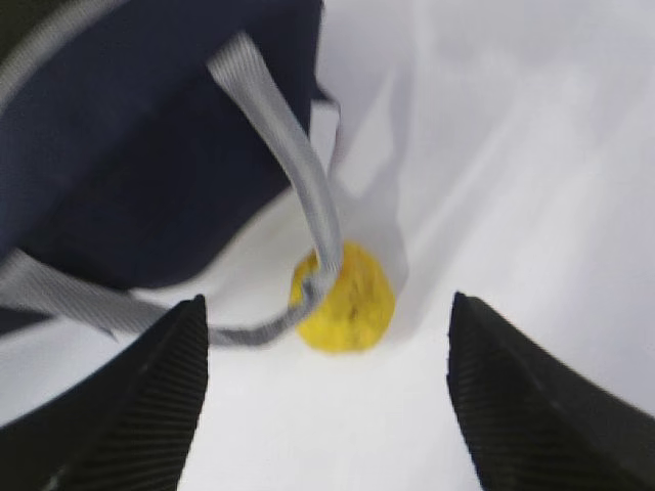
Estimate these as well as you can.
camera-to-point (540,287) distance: 36.9 cm
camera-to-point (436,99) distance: 45.4 cm
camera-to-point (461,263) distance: 39.5 cm
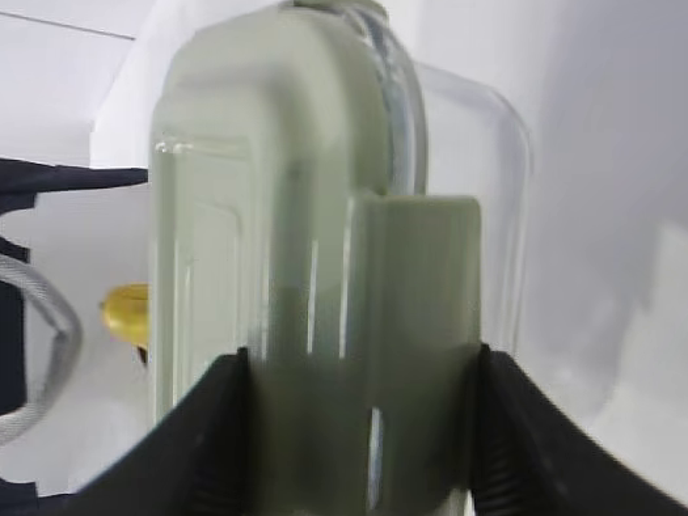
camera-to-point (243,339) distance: 11.7 cm
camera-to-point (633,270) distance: 16.5 cm
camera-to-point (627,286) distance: 16.7 cm
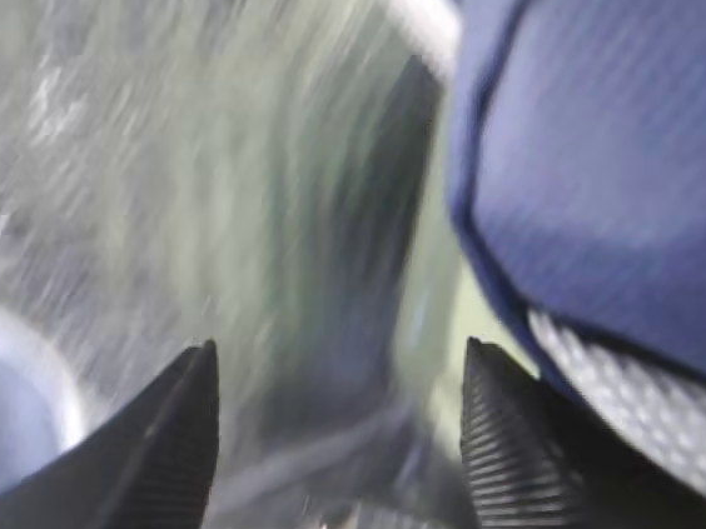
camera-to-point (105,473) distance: 7.4 cm
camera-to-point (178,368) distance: 10.3 cm
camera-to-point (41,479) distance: 7.4 cm
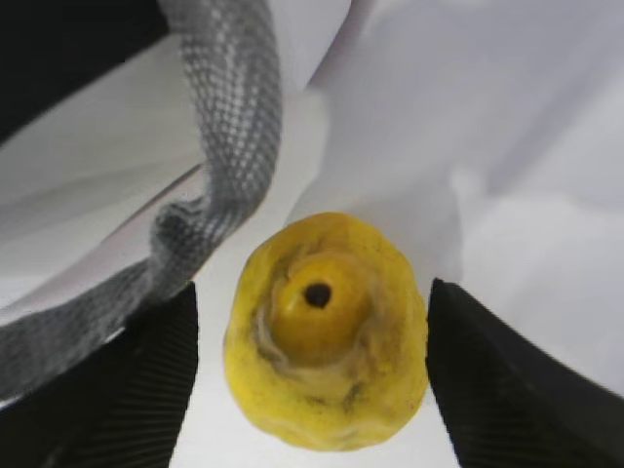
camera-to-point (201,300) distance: 20.3 cm
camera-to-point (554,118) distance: 18.0 cm
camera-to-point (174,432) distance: 10.5 cm
